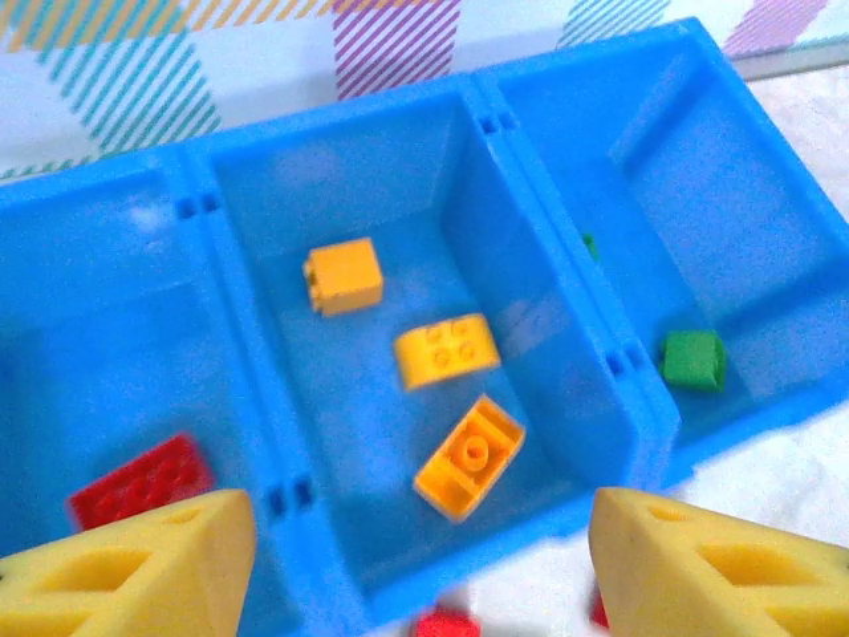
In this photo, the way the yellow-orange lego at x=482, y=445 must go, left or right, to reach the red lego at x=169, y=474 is left.
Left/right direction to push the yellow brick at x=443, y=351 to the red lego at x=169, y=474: left.
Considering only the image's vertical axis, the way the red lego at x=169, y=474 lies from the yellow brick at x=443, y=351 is down.
